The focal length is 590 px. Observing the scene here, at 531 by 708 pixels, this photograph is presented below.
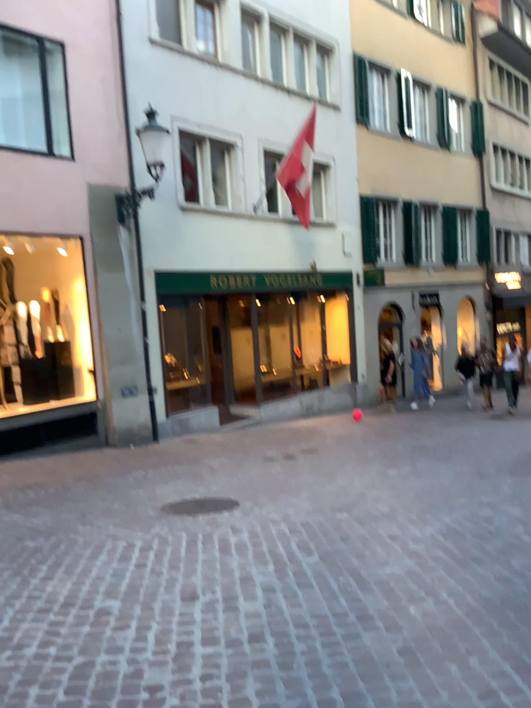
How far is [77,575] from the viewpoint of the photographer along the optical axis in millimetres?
3512

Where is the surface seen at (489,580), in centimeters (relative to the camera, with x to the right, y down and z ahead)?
(122, 127, 321)

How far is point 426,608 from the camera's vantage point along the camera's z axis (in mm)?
2914

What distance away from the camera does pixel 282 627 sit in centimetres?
275

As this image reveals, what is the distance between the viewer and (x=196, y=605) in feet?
9.94

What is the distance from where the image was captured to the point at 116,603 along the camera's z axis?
3.10 metres

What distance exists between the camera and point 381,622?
9.15 ft

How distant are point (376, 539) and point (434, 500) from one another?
1.03m

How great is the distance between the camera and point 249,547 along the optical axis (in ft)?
12.9

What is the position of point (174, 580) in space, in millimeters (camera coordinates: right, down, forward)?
(-514, 1338, 3375)

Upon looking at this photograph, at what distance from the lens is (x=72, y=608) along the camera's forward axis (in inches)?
120

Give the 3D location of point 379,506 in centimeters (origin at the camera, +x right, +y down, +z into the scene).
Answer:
(92, 129, 476)

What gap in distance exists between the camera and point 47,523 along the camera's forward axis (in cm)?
461

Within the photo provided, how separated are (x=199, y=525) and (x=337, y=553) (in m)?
1.18
